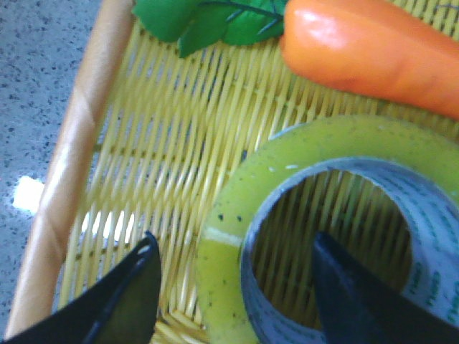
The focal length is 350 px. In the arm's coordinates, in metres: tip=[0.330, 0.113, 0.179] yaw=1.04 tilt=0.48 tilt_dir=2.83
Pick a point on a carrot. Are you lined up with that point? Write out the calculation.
Carrot: at (362, 46)
Spot straight below the gripper: (236, 255)
Offset right in the image ≈ 0.053 m
Offset up in the image ≈ 0.081 m
Image right, in the arm's axes = (cos(yaw), sin(yaw)) = (cos(1.04), sin(1.04)) = (0.506, 0.862)
Image up, in the arm's axes = (-sin(yaw), cos(yaw)) = (-0.862, 0.506)
Move = offset right × image right + offset up × image up = 0.053 × (0.506, 0.862) + 0.081 × (-0.862, 0.506) = (-0.043, 0.087) m
Goal = tip + move = (0.330, 0.113) + (-0.043, 0.087) = (0.287, 0.200) m
Distance to move = √((-0.043)² + 0.087²) = 0.097 m
Lined up (within 0.02 m)? 0.097 ≥ 0.02, so no
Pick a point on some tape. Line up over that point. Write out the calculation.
Tape: at (409, 160)
Spot straight below the gripper: (236, 255)
Offset right in the image ≈ 0.062 m
Offset up in the image ≈ 0.032 m
Image right, in the arm's axes = (cos(yaw), sin(yaw)) = (cos(1.04), sin(1.04)) = (0.506, 0.862)
Image up, in the arm's axes = (-sin(yaw), cos(yaw)) = (-0.862, 0.506)
Move = offset right × image right + offset up × image up = 0.062 × (0.506, 0.862) + 0.032 × (-0.862, 0.506) = (0.004, 0.070) m
Goal = tip + move = (0.330, 0.113) + (0.004, 0.070) = (0.334, 0.183) m
Distance to move = √(0.004² + 0.070²) = 0.070 m
Already lined up (within 0.02 m)? 0.070 ≥ 0.02, so no
